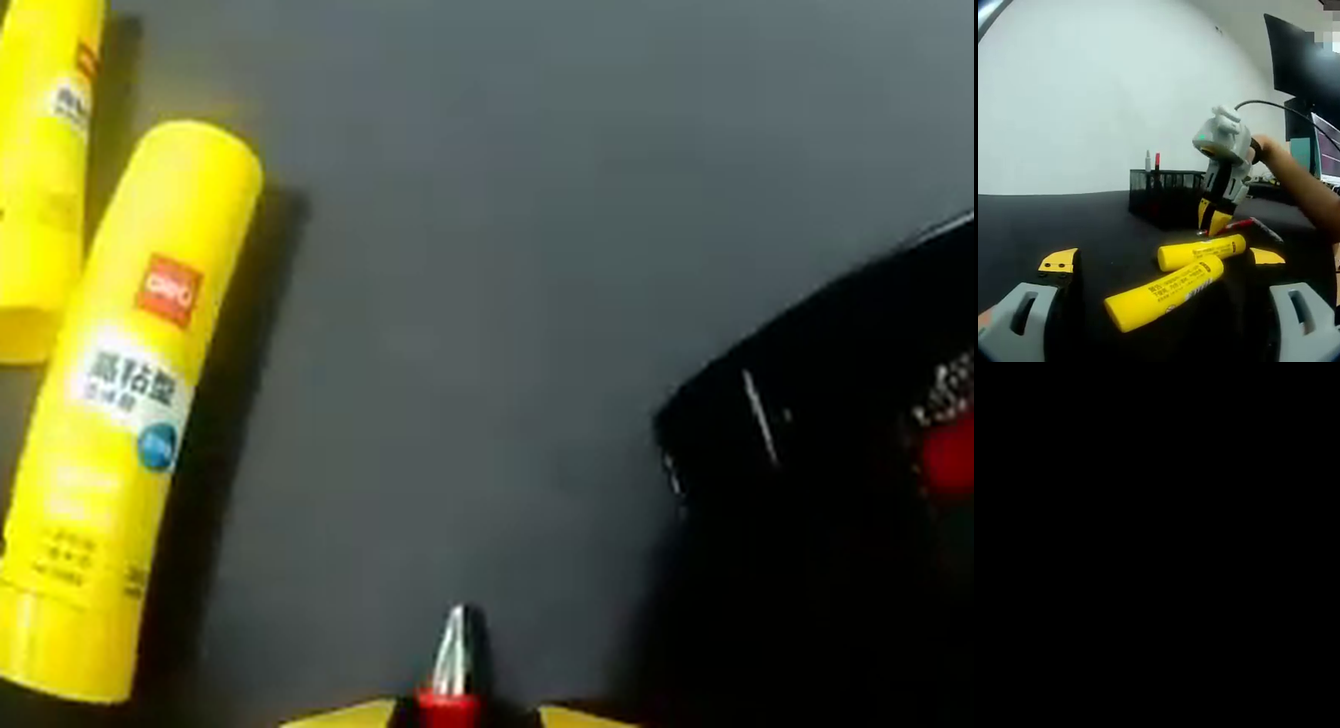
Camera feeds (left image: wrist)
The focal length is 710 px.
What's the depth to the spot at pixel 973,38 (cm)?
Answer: ~22 centimetres
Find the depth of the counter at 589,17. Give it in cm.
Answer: ~19 centimetres
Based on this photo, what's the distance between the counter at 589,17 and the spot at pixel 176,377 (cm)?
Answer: ~15 centimetres
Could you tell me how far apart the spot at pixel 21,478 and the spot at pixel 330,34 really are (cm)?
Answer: ~13 centimetres
